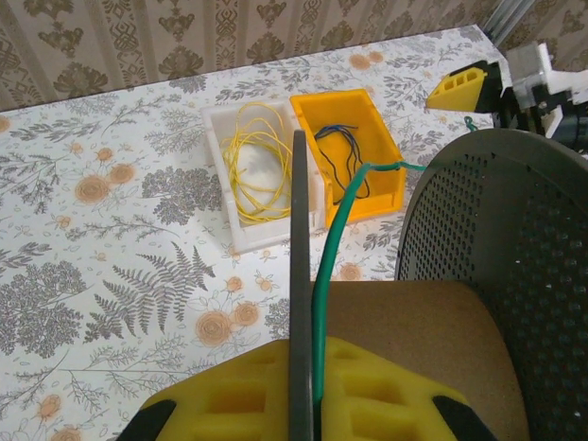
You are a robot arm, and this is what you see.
Estimate depth: the spot at pixel [250, 389]. Reply in plain English. The picture puts the spot at pixel [250, 389] at a depth of 0.072 m.
Less than 0.3 m from the camera: is that where the spot at pixel [411, 231] is? Yes or no? Yes.
Which object, the white plastic bin seen at [267, 238] or the perforated black spool seen at [502, 240], has more distance to the camera? Reply in plain English. Out of the white plastic bin seen at [267, 238] and the perforated black spool seen at [502, 240], the one further from the camera is the white plastic bin.
camera distance: the spot at pixel [135, 234] less than the spot at pixel [465, 362]? Yes or no? No.
I'd like to know the distance between the spot at pixel [465, 362] and the white plastic bin seen at [267, 238]. Reply in plain English. The white plastic bin seen at [267, 238] lies at a distance from the spot at pixel [465, 362] of about 0.358 m.
I'd like the distance from the camera to the spot at pixel [582, 220]. Reply in plain English. The distance from the camera to the spot at pixel [582, 220] is 0.091 m.
Determine whether the spot at pixel [321, 380] is positioned at a distance of less than 0.03 m from the camera. Yes or no? No.
